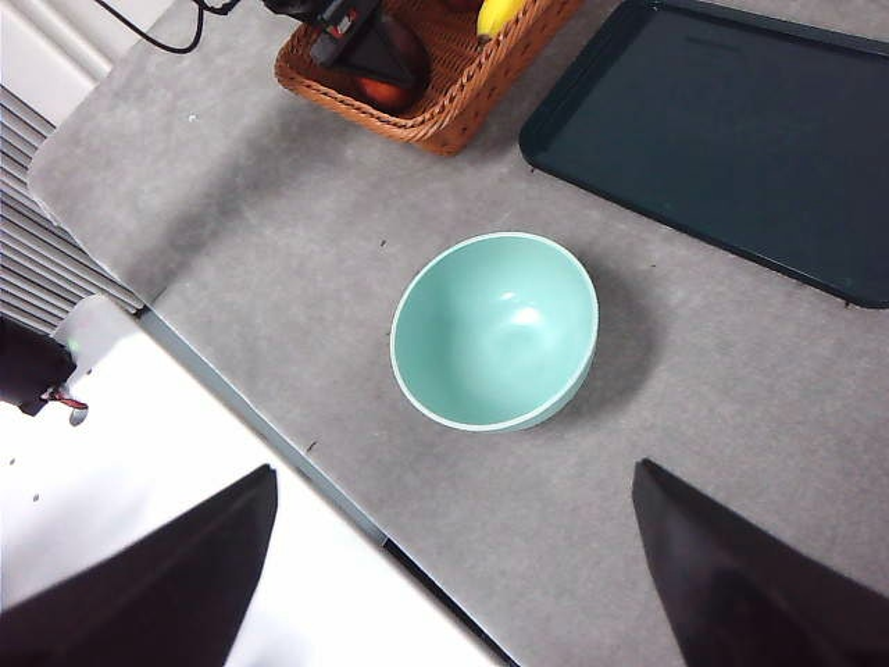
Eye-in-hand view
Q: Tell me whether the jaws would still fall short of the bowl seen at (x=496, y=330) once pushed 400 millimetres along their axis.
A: no
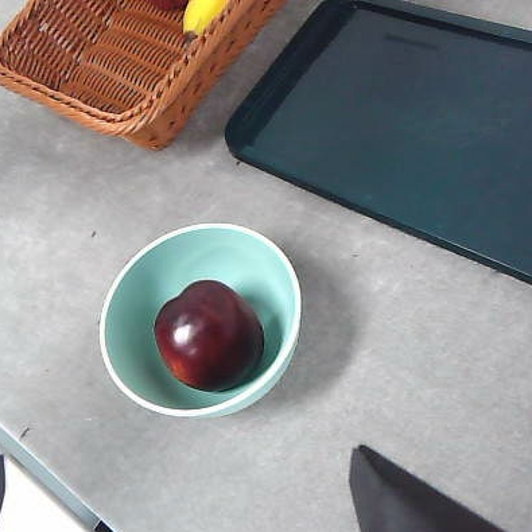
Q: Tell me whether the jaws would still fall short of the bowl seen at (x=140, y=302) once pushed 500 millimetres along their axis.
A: no
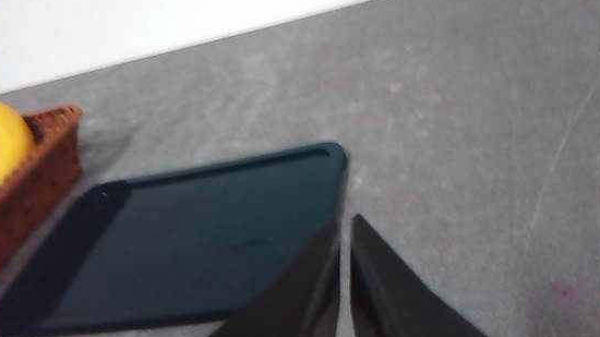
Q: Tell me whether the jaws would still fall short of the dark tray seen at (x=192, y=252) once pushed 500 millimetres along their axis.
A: no
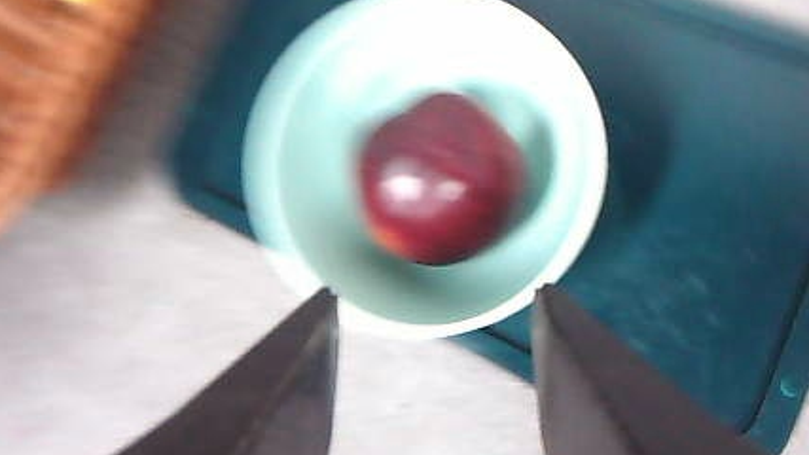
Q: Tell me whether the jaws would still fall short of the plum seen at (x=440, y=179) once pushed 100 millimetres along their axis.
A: yes
